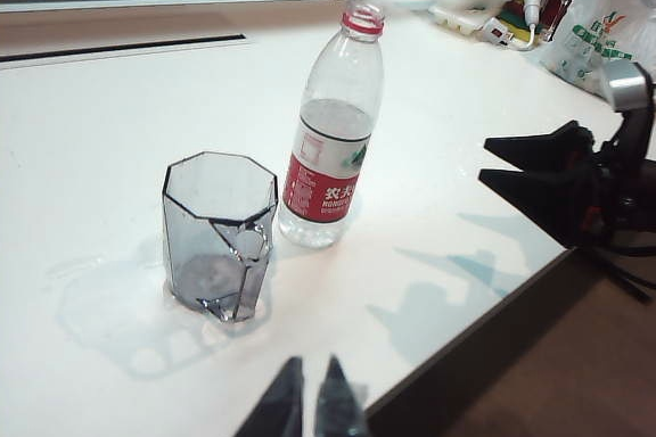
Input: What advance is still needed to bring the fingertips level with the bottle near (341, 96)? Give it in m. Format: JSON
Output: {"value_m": 0.312}
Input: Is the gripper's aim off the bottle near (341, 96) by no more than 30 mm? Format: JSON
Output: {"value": false}
